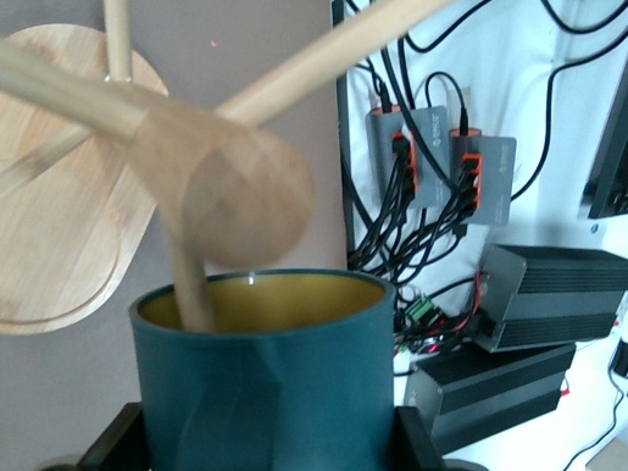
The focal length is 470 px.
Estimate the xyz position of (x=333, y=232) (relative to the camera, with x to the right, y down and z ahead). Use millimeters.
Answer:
(18, -2, 446)

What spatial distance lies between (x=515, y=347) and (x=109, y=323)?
1.509 ft

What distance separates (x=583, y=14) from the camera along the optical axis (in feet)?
1.695

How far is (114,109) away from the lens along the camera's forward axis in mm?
102

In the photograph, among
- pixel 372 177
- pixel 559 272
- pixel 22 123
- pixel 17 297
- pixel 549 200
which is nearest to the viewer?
pixel 22 123

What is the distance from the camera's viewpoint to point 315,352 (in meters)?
0.112

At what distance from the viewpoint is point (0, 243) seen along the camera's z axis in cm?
30.9

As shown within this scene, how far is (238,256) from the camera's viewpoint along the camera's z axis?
0.081 meters

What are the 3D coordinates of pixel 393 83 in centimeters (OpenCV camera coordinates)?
(6.1, -11.7, 37.3)

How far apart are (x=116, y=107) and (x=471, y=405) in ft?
1.891

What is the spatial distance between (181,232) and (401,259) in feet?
1.337

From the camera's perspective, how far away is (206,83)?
34.8 cm

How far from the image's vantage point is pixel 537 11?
486 millimetres

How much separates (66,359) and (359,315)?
332 millimetres

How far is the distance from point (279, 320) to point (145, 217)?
0.213 metres

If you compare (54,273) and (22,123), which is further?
(54,273)

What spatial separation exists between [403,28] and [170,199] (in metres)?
0.069

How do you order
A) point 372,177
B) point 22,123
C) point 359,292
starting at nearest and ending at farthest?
1. point 359,292
2. point 22,123
3. point 372,177

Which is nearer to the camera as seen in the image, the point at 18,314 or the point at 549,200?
the point at 18,314

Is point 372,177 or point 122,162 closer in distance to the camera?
point 122,162

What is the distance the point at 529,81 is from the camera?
20.23 inches

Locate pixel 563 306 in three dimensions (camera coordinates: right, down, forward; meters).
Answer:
(0.312, 0.089, 0.591)

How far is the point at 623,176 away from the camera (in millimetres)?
465
